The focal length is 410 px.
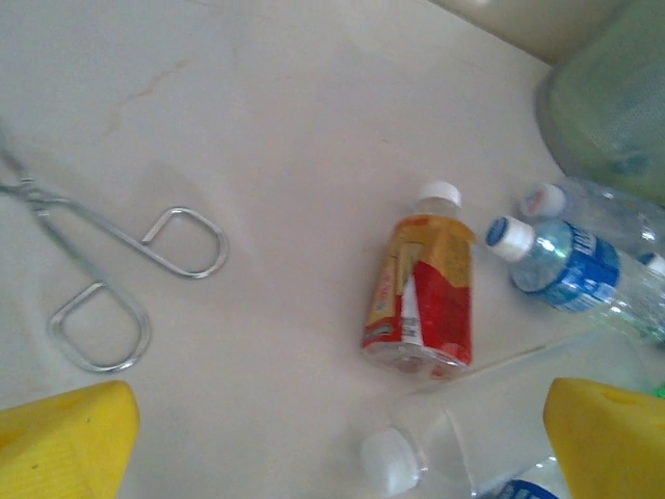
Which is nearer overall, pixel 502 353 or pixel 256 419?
pixel 256 419

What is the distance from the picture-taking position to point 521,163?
1.321ft

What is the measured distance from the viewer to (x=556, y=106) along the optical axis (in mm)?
420

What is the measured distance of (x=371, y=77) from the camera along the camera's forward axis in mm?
370

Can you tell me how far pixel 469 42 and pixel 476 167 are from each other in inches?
6.83

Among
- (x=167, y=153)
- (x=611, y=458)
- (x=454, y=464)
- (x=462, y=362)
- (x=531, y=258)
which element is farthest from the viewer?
(x=531, y=258)

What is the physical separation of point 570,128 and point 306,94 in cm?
26.9

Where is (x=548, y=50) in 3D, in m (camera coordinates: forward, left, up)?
(0.520, -0.277, 0.255)

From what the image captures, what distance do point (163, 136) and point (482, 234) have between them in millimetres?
260

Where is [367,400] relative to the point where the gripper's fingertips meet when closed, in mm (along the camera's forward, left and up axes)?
(162, -20, -60)

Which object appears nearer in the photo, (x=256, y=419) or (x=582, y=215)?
(x=256, y=419)

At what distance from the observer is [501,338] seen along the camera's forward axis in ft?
1.025

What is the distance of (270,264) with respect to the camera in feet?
0.872

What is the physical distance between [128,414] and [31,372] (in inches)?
5.79

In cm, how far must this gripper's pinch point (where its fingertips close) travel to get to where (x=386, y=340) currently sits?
13.9

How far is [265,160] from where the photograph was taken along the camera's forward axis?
294mm

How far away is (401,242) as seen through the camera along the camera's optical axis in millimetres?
263

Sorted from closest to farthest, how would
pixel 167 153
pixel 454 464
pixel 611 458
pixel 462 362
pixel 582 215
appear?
pixel 611 458
pixel 454 464
pixel 462 362
pixel 167 153
pixel 582 215

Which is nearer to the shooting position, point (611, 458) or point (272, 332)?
point (611, 458)

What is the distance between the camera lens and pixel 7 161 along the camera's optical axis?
0.228 metres

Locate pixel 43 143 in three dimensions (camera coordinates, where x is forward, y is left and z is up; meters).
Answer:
(0.240, 0.172, 0.062)

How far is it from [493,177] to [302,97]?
0.189 metres

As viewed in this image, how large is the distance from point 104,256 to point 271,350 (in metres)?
0.110

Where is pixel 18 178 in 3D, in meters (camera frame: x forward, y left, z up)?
(0.226, 0.176, 0.040)

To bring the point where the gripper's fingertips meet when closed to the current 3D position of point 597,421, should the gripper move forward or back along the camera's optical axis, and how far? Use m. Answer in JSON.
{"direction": "back", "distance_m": 0.019}

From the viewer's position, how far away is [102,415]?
83 mm

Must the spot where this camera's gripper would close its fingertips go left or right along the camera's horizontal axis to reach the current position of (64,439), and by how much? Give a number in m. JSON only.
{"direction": "left", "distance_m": 0.050}
